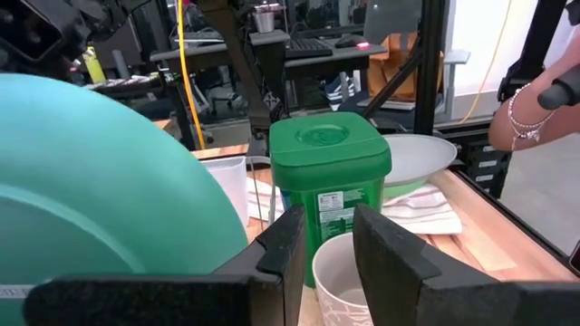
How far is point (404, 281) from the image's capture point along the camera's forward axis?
2.37 inches

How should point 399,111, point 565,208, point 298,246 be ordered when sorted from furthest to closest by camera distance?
point 565,208
point 399,111
point 298,246

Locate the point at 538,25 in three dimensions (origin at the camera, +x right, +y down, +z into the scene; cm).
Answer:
(57.7, -32.8, 67.9)

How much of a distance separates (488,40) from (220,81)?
109.07 inches

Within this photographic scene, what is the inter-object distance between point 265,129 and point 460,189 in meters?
0.44

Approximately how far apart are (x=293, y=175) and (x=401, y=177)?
33.2 cm

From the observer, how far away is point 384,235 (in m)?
0.08

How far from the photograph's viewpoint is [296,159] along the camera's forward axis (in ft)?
1.03

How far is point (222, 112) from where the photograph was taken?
368.3 cm

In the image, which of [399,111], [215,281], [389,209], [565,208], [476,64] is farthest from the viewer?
[476,64]

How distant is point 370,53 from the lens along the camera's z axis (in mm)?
1279

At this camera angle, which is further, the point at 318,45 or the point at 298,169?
the point at 318,45

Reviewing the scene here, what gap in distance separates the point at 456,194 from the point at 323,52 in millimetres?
922

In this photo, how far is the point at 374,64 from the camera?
1.52 metres

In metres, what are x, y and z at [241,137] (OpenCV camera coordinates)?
(-0.551, -0.312, 3.180)

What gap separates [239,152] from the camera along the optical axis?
82.2 cm

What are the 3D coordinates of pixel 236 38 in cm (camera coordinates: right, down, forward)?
(-10.3, -23.6, 54.1)

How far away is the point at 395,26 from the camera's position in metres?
1.38

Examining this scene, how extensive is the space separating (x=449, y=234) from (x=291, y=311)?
458 mm

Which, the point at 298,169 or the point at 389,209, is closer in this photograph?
the point at 298,169

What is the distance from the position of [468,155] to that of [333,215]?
57.6 centimetres

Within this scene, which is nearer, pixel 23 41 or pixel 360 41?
pixel 23 41

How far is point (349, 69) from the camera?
132.9cm
